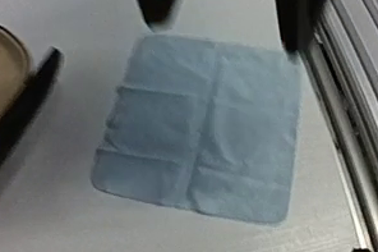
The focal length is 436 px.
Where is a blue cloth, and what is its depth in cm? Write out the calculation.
Position in the image: (202, 128)
Endpoints: (111, 111), (295, 141)
Span in the image = √((295 − 111)² + (141 − 111)²) = 186 px
True span ≈ 13.6 cm
Distance from the camera = focal length × true span / span in the image = 436 × 13.6 / 186 = 31.9 cm
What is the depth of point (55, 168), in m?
0.29
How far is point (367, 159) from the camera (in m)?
0.29
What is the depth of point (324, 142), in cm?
29.6
